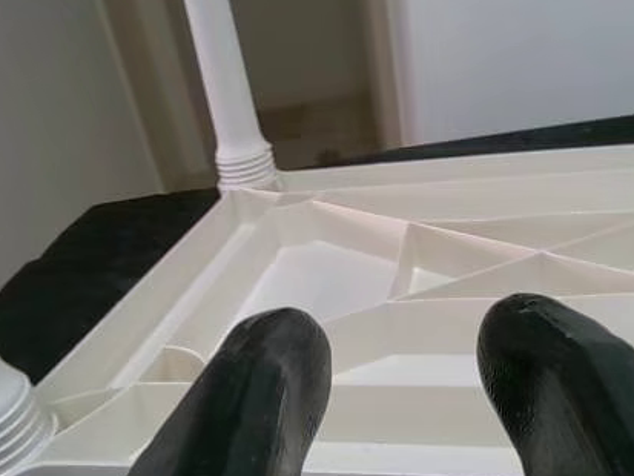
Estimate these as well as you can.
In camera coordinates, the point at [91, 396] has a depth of 24 centimetres.
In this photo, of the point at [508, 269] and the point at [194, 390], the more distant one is the point at [508, 269].
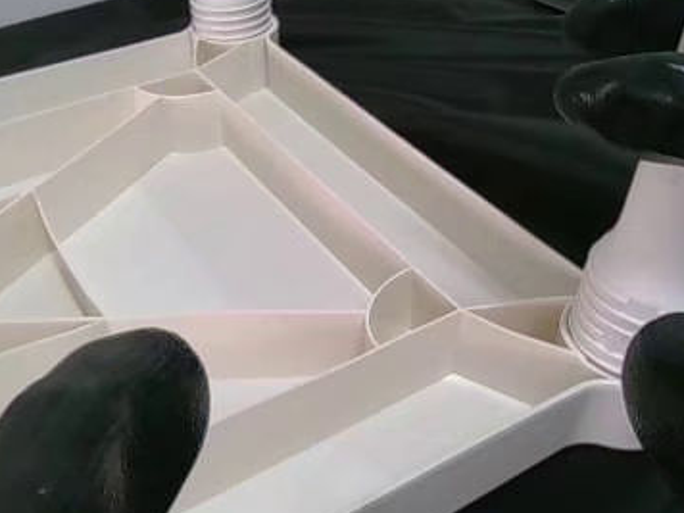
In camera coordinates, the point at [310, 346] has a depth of 25 centimetres.
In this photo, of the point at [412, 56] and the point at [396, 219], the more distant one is the point at [412, 56].
